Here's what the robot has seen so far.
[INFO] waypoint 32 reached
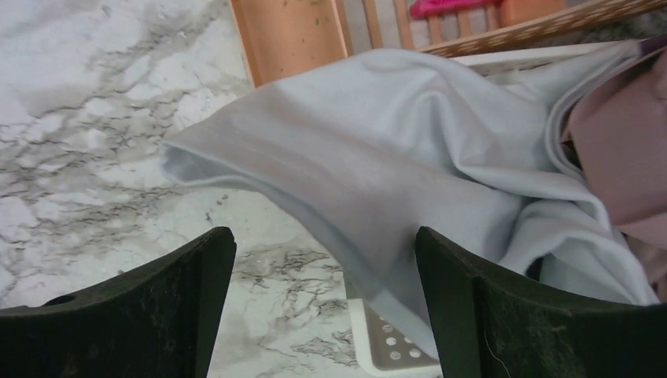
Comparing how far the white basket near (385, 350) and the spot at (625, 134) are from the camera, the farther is the white basket near (385, 350).
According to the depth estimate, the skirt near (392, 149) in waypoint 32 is eighteen centimetres from the camera.
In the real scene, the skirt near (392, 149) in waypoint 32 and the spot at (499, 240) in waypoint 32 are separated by seven centimetres, point to point.
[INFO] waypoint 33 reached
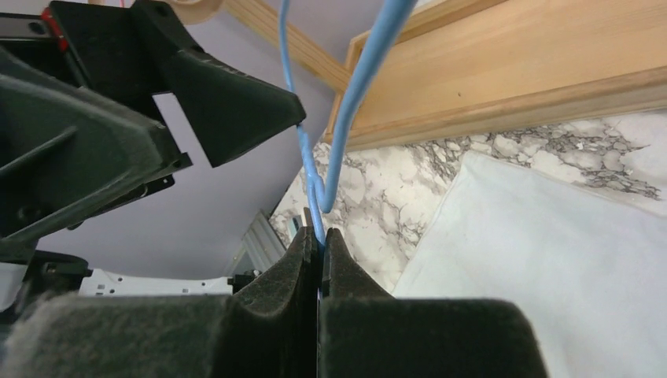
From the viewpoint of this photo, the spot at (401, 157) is fifty-seven centimetres away.
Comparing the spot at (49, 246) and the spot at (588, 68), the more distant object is the spot at (49, 246).
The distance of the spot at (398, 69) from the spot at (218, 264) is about sixty-one centimetres.
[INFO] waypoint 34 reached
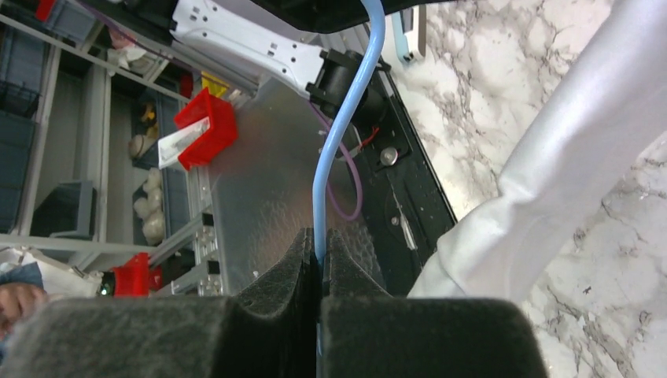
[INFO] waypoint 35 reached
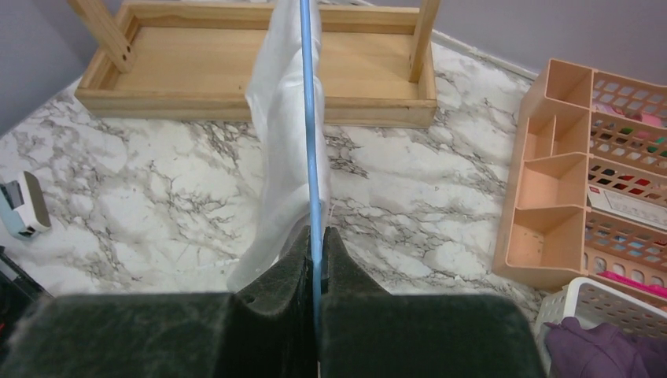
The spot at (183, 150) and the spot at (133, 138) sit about nine centimetres from each other.
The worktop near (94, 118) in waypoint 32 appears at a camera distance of twenty-seven centimetres.
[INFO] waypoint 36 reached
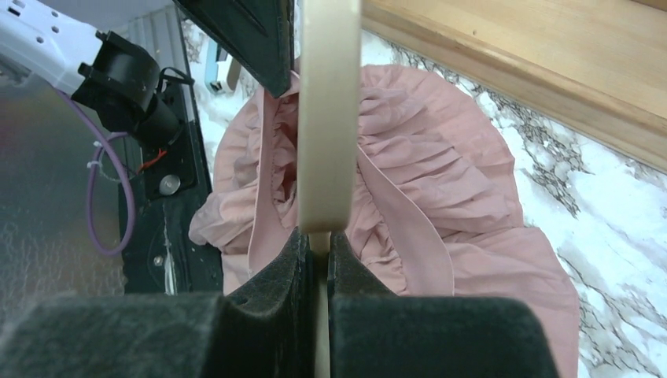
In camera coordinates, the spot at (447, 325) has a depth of three centimetres.
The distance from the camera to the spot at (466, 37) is forty-one centimetres.
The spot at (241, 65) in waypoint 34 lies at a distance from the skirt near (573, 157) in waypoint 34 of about seventy-one centimetres.
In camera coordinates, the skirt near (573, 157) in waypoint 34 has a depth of seventeen centimetres.
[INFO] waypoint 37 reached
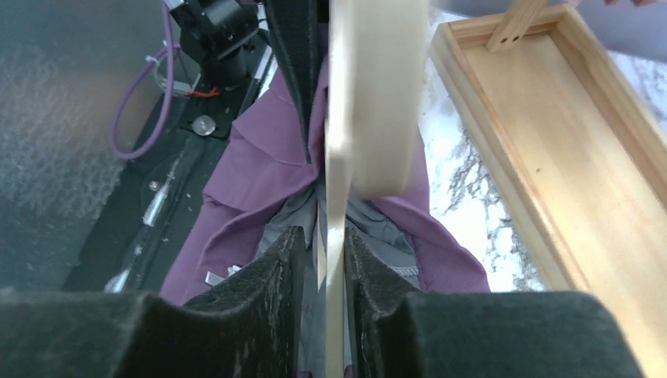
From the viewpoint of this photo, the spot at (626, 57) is fifty-eight centimetres away.
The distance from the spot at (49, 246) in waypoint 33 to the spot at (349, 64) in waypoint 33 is sixty-seven centimetres.
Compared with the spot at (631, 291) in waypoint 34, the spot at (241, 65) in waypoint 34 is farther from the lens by forty-two centimetres.
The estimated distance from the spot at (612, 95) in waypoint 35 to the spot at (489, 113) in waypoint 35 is eighteen centimetres.
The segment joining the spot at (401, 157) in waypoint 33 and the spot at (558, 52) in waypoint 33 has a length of twenty-five centimetres.
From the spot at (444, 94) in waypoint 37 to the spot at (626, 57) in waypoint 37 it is thirty-five centimetres.
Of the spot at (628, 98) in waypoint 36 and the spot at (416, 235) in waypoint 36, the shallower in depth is the spot at (416, 235) in waypoint 36.
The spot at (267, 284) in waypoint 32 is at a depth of thirty-one centimetres.
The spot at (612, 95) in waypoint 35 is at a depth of fifty-two centimetres.
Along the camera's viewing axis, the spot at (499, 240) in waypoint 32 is eighteen centimetres out.
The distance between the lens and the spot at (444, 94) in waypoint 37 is fifty-two centimetres.
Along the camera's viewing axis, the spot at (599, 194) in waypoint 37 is forty-seven centimetres out.
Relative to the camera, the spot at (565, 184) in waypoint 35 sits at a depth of forty-six centimetres.
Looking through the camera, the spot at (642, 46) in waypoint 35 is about fifty centimetres away.
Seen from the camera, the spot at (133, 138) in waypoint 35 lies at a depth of fifty-six centimetres.
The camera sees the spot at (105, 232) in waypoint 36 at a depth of forty-four centimetres.
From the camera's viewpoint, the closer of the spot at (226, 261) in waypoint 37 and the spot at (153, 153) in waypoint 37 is the spot at (226, 261) in waypoint 37.
